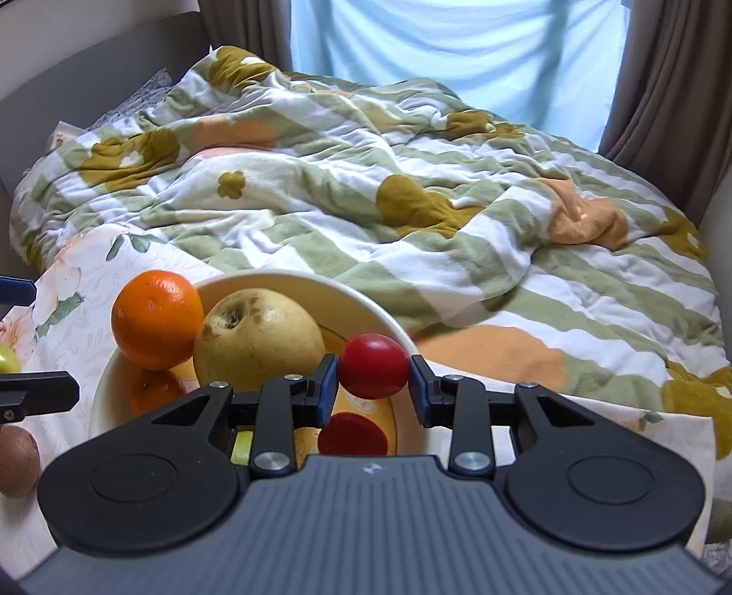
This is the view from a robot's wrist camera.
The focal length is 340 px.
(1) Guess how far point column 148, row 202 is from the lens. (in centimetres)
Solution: around 66.4 centimetres
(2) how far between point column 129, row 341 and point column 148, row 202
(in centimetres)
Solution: around 68.5 centimetres
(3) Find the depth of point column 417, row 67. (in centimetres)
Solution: around 112.9 centimetres
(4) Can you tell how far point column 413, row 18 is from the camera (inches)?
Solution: around 39.0 inches
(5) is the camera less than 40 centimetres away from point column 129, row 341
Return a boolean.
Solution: true
